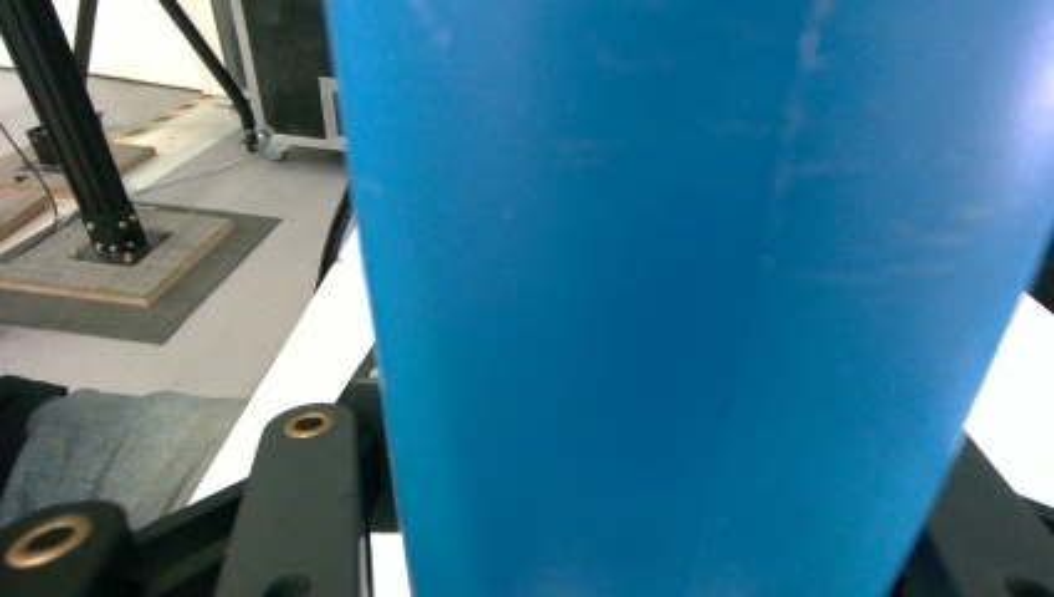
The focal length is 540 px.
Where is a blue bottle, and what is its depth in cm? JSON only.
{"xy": [704, 200], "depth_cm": 4.3}
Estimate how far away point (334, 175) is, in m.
2.150
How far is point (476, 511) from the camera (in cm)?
6.1
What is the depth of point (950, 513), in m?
0.064
